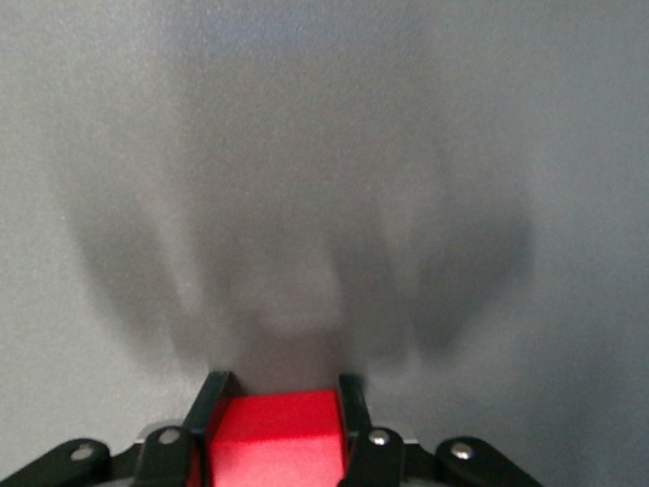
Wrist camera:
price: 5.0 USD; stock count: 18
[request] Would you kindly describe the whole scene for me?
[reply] A black gripper with metal fasteners is at the bottom edge of the view, with a bright red block between its jaws. Behind it is a plain grey surface marked by soft, blurry shadows. Nothing else stands out in the view.
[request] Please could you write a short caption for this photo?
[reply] Gripper holding a red block
[request] Report the depth value at the surface at [466, 194].
[reply] 5.8 inches.
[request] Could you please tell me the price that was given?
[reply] 5.0 USD
[request] What distance separates the surface at [500, 468] from the surface at [490, 344]?
[reply] 2.4 inches.
[request] At what distance from the camera does the surface at [500, 468] appear?
[reply] 4.1 inches.
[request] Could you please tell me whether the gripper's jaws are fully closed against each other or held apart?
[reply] The jaws are held apart, with an object between them.
[request] Say the depth of the red cube at [279, 462].
[reply] 4.8 inches.
